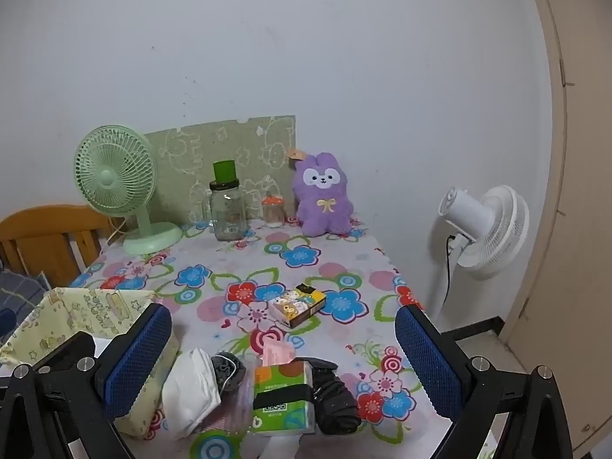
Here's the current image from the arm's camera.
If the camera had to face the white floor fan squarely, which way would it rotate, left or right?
right

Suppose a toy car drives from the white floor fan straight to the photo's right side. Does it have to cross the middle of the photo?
no

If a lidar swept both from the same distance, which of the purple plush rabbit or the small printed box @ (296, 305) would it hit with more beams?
the purple plush rabbit

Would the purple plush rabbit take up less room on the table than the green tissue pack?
no

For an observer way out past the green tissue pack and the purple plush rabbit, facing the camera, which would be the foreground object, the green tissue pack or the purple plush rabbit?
the purple plush rabbit

